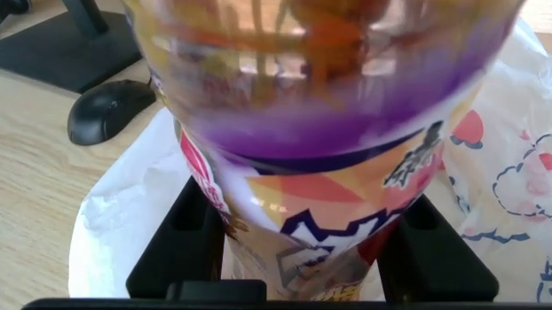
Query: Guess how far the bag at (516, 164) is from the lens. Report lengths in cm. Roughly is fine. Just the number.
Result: 17
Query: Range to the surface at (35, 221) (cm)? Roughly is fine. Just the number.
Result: 22
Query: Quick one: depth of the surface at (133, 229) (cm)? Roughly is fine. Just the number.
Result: 11
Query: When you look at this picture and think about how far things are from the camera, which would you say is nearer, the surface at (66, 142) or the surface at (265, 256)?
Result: surface at (265, 256)
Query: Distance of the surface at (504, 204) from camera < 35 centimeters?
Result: Yes.
